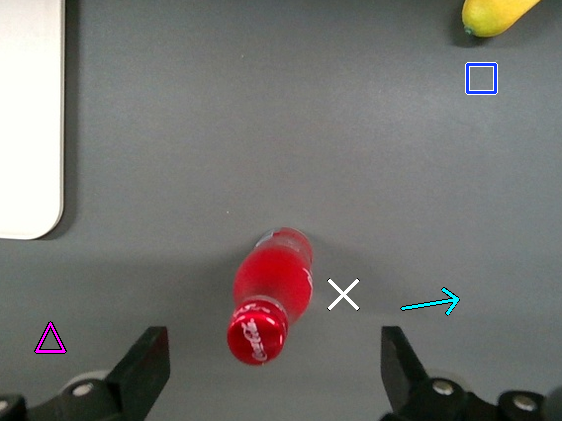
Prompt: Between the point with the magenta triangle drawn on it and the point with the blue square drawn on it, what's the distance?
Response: 18.8in

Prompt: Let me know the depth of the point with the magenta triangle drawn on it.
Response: 14.9in

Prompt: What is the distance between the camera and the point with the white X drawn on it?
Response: 14.2in

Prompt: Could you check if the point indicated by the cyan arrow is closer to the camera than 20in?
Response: yes

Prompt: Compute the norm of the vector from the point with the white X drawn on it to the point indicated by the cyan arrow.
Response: 4.3in

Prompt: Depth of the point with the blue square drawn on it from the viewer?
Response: 13.3in

